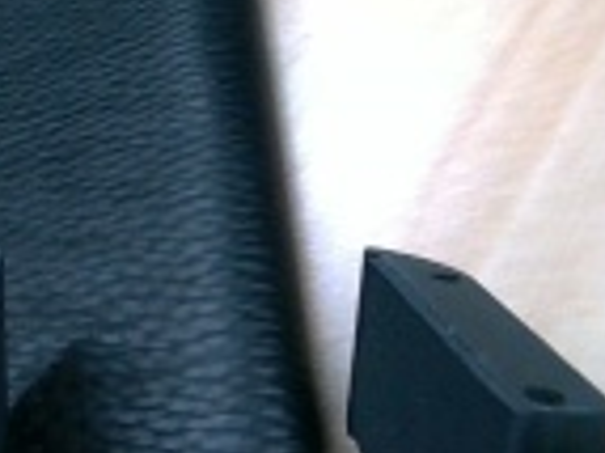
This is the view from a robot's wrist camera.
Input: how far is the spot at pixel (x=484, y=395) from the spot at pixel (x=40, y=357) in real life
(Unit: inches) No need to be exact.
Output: Approximately 2 in.
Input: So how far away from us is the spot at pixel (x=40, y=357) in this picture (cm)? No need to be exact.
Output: Approximately 11 cm.
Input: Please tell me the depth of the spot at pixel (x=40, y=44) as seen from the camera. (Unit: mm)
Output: Approximately 144 mm.
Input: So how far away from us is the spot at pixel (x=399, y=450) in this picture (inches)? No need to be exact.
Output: Approximately 4 in.
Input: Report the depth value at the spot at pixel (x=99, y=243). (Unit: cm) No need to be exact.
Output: Approximately 12 cm.
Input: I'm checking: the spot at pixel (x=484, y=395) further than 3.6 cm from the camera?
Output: Yep.
